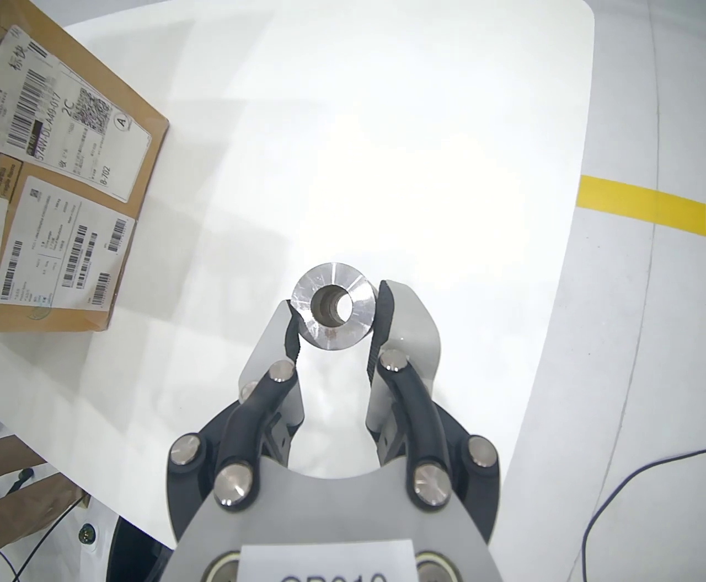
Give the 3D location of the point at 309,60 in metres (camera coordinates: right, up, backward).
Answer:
(-0.039, 0.227, -0.246)

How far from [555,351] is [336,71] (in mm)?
800

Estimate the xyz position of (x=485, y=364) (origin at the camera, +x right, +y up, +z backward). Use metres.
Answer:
(0.098, -0.051, -0.194)

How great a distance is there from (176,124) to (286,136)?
0.137 meters

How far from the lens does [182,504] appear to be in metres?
0.062

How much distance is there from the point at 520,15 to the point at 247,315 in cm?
36.0

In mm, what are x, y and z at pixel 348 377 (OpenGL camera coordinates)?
(-1, -67, -215)

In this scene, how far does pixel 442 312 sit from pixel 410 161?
0.414 ft

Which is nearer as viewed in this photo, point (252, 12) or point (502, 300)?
point (502, 300)

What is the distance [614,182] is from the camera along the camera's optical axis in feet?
2.356

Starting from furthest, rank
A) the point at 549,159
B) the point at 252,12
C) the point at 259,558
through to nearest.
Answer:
1. the point at 252,12
2. the point at 549,159
3. the point at 259,558

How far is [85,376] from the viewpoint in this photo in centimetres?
27.4

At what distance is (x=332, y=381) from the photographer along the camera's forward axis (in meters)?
0.217

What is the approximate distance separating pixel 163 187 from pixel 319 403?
26.9 centimetres

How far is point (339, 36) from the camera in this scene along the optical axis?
241 mm

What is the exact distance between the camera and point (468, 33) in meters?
0.216

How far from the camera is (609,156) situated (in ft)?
2.390

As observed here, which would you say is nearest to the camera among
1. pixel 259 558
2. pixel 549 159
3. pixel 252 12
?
pixel 259 558

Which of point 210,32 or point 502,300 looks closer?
point 502,300

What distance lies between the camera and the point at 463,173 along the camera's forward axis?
20.7 centimetres

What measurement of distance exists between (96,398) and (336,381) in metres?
0.261

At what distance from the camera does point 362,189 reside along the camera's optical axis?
224mm
